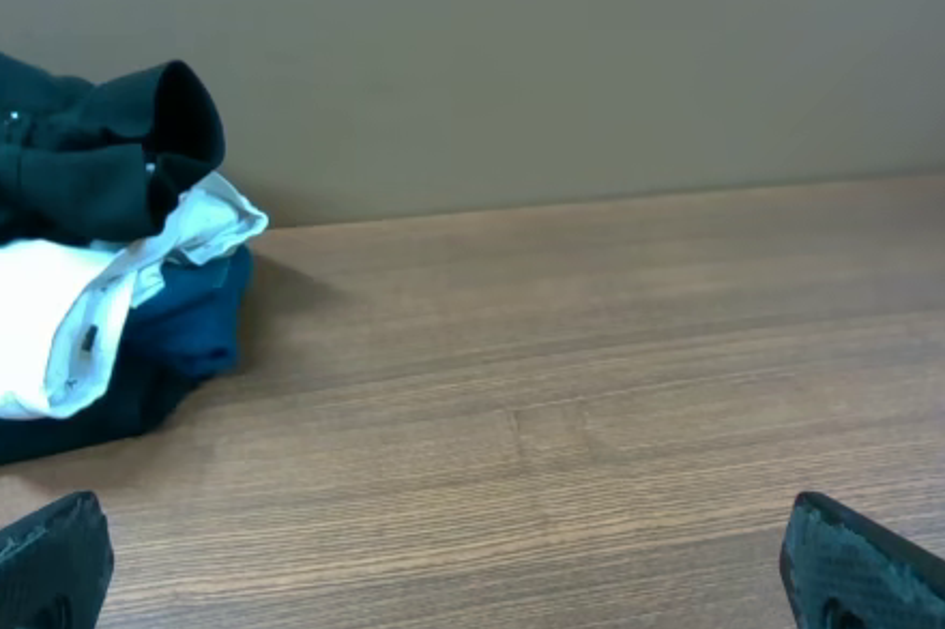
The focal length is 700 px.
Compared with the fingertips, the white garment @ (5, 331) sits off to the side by 20.3 centimeters left.
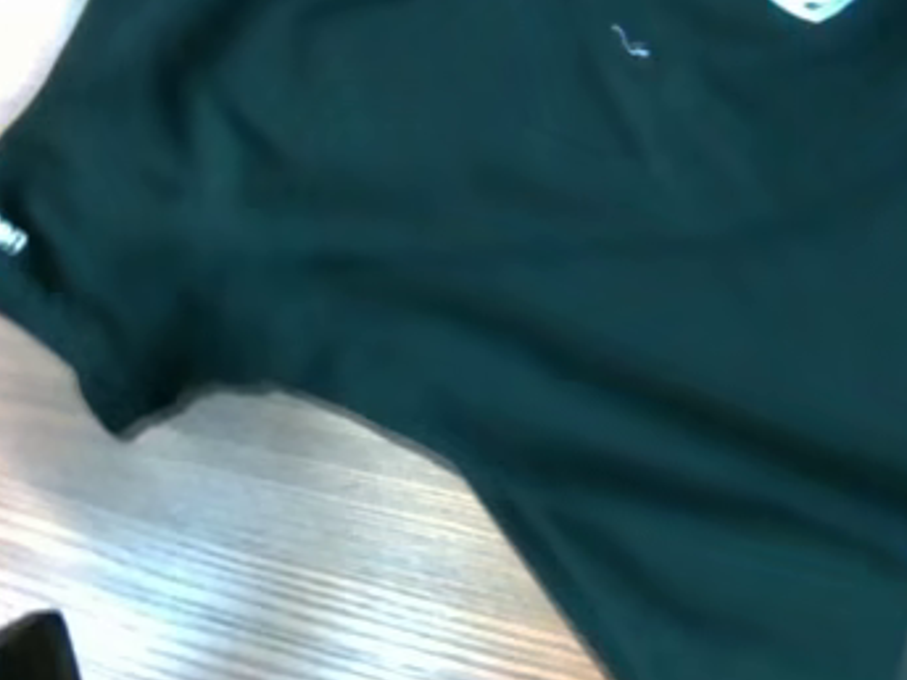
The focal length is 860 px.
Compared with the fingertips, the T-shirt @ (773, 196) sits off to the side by 8.9 centimeters right.
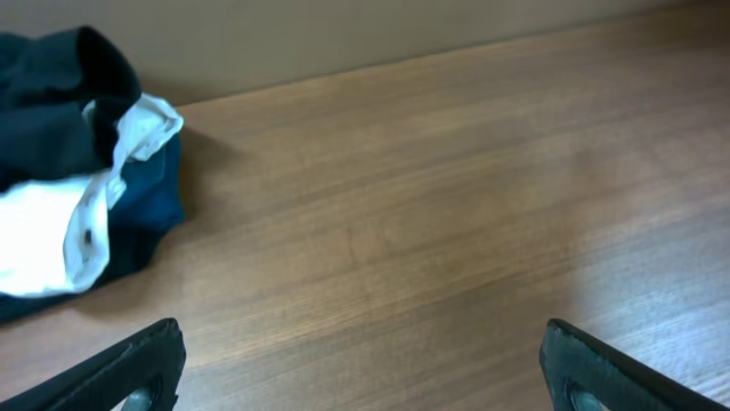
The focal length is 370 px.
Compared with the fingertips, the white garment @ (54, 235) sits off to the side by 23.4 centimeters left.
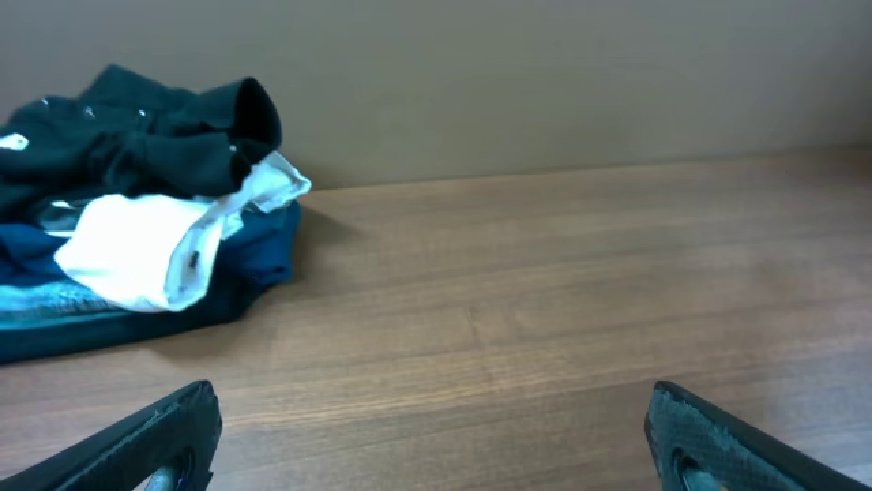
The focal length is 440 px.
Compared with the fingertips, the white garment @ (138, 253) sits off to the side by 20.7 centimeters left.
